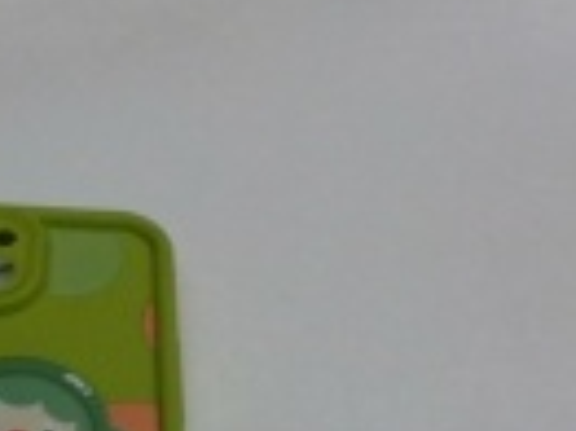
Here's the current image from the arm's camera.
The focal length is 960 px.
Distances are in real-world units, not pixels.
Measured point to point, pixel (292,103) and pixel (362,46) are 5cm apart.
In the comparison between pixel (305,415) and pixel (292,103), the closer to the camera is pixel (305,415).
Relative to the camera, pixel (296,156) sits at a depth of 32cm.
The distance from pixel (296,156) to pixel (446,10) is 13cm.
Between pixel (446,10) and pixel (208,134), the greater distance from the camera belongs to pixel (446,10).
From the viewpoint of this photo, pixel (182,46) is 36cm away.
